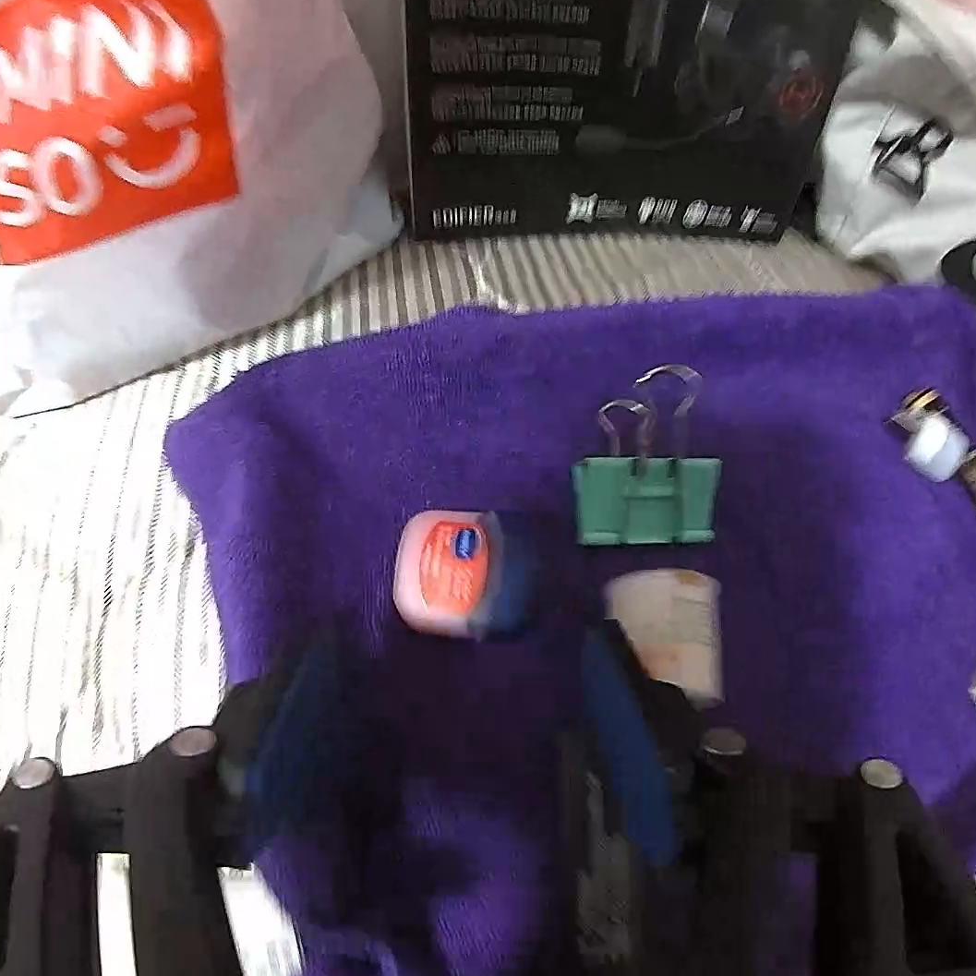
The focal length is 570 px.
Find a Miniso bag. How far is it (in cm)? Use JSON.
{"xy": [83, 139], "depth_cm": 10.5}
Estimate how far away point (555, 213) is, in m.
0.249
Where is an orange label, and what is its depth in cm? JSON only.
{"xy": [457, 556], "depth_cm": 14.6}
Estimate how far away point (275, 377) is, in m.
0.163
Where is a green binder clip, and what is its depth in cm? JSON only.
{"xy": [632, 501], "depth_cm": 16.1}
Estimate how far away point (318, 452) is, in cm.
16.4
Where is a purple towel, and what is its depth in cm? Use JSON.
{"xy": [862, 597], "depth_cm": 15.5}
